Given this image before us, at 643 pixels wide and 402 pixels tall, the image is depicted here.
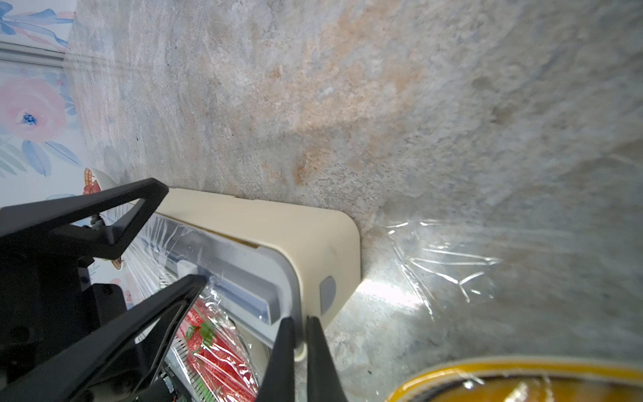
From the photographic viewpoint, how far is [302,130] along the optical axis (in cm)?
14.6

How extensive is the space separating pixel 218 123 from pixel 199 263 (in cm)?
12.3

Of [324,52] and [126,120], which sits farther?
[126,120]

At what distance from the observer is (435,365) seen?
0.411 ft

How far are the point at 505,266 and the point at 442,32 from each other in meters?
0.095

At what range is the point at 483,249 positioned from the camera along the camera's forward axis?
0.326 feet

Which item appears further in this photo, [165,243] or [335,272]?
[165,243]

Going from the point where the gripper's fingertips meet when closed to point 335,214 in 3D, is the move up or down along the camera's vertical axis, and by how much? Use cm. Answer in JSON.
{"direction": "up", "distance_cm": 4.3}

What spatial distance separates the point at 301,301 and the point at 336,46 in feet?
0.396

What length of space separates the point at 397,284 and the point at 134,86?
380 mm

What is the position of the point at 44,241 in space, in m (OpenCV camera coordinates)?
(-0.152, 0.021, 0.130)

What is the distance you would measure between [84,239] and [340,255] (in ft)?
0.539

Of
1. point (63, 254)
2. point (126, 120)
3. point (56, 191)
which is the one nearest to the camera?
point (63, 254)

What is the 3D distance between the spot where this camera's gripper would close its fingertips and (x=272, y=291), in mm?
22

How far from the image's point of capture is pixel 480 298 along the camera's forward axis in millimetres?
104

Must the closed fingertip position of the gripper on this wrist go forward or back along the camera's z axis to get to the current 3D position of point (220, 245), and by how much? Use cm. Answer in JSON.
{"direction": "forward", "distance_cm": 2.0}

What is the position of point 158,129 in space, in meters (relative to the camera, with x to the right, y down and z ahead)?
(-0.185, -0.083, 0.281)

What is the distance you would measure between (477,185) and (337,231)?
0.212 ft

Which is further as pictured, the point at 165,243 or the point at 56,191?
the point at 56,191

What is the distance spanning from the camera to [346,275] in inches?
4.76

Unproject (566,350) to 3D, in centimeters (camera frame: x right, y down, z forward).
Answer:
(10.3, 5.5, 9.0)

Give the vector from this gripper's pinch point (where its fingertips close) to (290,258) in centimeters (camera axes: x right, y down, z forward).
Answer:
(-0.8, -2.8, -0.2)

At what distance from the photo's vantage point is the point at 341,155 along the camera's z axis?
0.133 meters

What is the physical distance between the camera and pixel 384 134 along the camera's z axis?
0.115 meters

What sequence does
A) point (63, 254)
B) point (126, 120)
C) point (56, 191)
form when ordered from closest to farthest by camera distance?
1. point (63, 254)
2. point (126, 120)
3. point (56, 191)

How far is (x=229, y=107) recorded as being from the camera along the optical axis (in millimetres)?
187

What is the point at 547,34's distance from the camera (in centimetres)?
7.6
